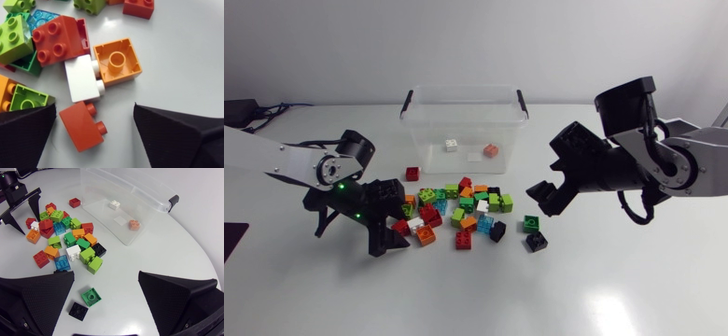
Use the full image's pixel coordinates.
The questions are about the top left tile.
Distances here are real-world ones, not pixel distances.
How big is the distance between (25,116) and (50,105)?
0.036 meters

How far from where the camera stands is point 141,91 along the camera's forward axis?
130 millimetres

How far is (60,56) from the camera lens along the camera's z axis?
0.091 metres

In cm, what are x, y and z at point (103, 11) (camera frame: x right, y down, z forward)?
(-0.8, -7.9, 14.5)

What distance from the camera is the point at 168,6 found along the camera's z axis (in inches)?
6.06

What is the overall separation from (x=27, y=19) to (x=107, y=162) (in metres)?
0.159

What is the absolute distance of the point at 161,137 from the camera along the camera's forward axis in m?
0.073

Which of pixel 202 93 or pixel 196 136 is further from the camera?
pixel 202 93

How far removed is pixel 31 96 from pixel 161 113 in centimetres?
10.0

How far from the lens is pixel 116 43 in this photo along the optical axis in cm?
11.5

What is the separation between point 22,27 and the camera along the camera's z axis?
0.091 meters

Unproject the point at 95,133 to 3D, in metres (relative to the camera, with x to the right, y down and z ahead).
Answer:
(-0.010, 0.033, 0.091)

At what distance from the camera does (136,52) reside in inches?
5.42

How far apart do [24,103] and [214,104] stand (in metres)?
0.190

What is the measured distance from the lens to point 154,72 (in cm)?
13.5

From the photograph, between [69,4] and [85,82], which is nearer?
[85,82]

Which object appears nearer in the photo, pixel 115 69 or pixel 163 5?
pixel 115 69

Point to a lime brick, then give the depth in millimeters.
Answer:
(29, 99), 108 millimeters

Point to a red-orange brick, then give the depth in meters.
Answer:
(82,126), 0.091 meters
